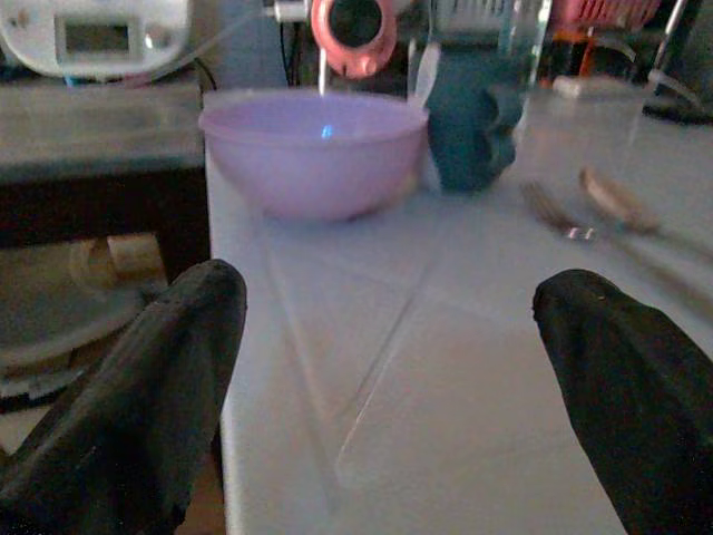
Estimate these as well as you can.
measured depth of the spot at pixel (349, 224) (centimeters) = 28.0
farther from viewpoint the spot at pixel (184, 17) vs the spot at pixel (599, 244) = spot at pixel (184, 17)
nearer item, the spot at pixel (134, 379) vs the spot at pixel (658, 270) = spot at pixel (134, 379)
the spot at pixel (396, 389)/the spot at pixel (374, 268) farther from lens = spot at pixel (374, 268)
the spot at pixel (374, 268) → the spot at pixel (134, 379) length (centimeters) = 18.1
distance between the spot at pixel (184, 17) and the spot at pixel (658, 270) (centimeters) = 75.5
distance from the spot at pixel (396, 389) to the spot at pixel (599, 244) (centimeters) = 16.6
